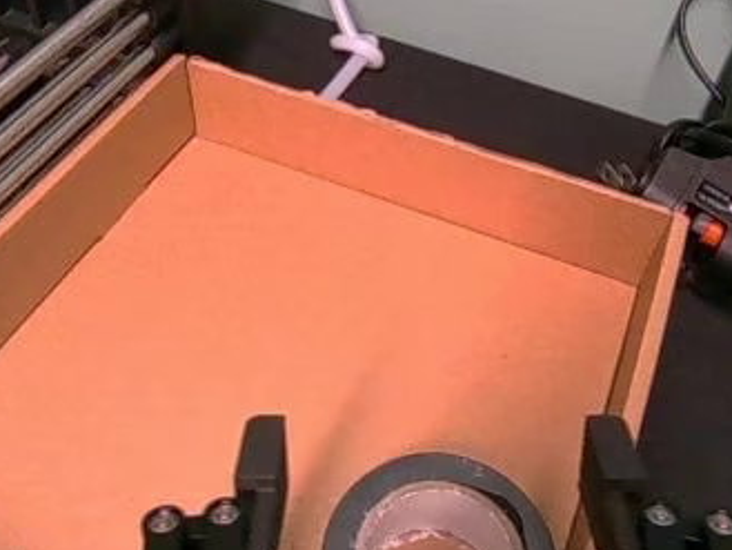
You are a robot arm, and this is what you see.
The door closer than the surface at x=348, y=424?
door not found
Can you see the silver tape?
yes
